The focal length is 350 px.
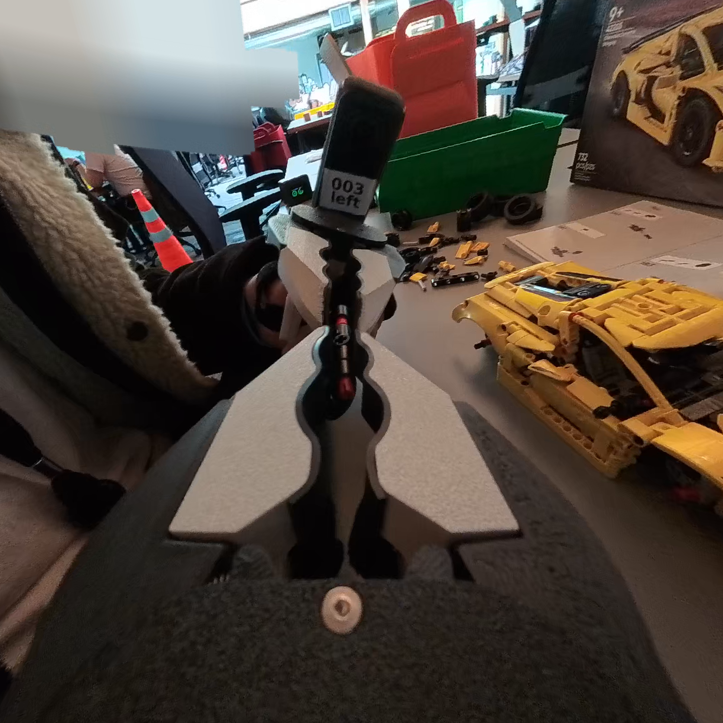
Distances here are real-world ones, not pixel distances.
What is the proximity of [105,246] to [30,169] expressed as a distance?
0.174 ft

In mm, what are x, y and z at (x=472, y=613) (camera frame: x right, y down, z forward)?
(16, 36, 49)

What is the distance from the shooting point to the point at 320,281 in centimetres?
16.5

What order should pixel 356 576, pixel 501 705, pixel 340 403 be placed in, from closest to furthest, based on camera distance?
pixel 501 705 < pixel 340 403 < pixel 356 576

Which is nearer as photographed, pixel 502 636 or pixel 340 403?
pixel 502 636

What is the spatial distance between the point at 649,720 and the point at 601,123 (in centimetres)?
69.2

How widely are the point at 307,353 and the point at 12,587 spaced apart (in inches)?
8.64

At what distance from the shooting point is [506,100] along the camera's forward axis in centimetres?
313.9

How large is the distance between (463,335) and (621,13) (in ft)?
1.610

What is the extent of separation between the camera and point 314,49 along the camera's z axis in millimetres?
4868

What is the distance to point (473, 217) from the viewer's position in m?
0.544

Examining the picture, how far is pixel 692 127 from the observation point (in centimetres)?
43.1

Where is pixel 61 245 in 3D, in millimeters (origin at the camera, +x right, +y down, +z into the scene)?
(-191, -74, 217)

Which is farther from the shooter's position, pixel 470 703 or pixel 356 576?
pixel 356 576

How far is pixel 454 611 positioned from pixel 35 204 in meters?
0.292

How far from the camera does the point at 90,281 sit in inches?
9.15

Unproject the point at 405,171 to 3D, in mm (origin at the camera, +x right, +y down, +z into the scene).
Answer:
(70, -303, 570)

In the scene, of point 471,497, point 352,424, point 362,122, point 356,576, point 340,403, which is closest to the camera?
point 471,497

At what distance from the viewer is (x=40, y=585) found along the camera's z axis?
0.188m

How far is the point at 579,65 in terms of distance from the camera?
1547 millimetres

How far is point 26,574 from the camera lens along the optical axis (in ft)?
0.607
